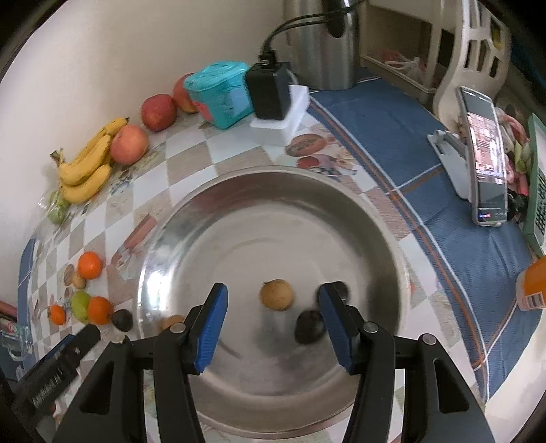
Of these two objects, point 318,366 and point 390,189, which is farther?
point 390,189

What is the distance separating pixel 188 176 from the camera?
0.816 ft

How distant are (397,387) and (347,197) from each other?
0.578 ft

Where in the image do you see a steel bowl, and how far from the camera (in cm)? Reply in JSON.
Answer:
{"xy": [345, 204], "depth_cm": 16.8}

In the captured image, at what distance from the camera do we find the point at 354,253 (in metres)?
0.170

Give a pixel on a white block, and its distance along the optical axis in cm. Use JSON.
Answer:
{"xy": [277, 129], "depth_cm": 22.1}

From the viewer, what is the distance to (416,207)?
181mm

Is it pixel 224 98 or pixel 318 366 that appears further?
pixel 224 98

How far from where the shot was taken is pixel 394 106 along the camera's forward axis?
25.0cm

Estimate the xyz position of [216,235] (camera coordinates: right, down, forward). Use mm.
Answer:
(-56, 2, 205)

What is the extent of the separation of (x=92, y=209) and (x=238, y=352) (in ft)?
1.148

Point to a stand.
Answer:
[451,165]

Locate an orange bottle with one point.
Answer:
(532, 286)

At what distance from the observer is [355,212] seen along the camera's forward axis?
16.4 centimetres

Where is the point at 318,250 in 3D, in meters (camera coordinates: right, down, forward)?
(0.041, 0.015, 0.182)

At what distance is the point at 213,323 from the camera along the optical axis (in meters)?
0.087

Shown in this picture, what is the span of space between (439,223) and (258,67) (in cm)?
25.5

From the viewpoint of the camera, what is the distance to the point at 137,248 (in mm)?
221

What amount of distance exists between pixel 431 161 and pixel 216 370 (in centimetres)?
33.8

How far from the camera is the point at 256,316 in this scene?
0.171 m

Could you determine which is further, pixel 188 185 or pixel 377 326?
pixel 188 185

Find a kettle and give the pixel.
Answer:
[328,44]
